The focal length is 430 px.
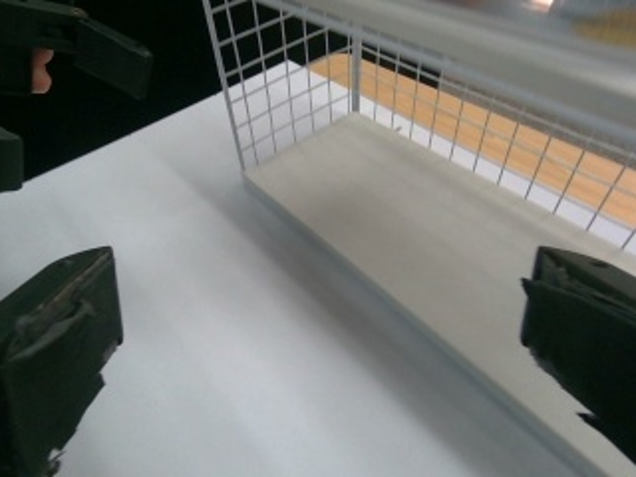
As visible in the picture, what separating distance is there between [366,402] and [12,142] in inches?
9.47

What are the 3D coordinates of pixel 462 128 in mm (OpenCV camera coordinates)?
(159, -123, 493)

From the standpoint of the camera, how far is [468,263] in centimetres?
33.3

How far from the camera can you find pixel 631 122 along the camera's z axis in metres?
0.140

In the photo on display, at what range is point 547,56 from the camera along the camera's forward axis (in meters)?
0.155

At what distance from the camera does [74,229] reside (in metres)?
0.403

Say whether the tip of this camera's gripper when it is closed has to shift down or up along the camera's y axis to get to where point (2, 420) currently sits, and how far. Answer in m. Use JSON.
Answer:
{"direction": "down", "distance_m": 0.019}

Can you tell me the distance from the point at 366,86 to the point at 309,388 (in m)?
0.400

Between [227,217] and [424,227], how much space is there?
177mm

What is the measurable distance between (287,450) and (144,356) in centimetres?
12.6

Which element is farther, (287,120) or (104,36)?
(287,120)

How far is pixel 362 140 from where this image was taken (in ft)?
1.465

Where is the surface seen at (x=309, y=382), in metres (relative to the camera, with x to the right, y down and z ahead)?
(-0.007, 0.097, 0.292)

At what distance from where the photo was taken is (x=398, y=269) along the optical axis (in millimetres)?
333

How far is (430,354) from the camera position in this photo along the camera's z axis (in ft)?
0.989

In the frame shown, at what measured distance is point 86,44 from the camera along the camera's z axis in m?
0.207

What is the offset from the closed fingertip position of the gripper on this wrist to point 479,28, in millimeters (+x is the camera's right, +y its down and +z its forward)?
(63, -88, 60)

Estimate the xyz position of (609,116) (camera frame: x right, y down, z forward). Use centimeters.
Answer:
(9.2, -3.9, 14.4)

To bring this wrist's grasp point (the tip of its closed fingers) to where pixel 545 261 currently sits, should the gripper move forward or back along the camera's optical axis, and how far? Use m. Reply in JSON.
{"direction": "back", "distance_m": 0.025}

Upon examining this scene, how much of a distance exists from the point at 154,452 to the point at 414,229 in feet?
0.816

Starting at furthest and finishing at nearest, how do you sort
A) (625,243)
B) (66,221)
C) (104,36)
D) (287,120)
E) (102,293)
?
(287,120), (66,221), (625,243), (104,36), (102,293)

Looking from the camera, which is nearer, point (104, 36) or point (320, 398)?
point (104, 36)

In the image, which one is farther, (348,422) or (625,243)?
(625,243)

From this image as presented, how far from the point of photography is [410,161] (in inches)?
16.44

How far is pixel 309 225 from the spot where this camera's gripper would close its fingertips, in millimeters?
257

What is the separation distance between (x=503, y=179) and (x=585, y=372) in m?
0.348

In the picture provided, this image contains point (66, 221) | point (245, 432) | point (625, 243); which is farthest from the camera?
point (66, 221)
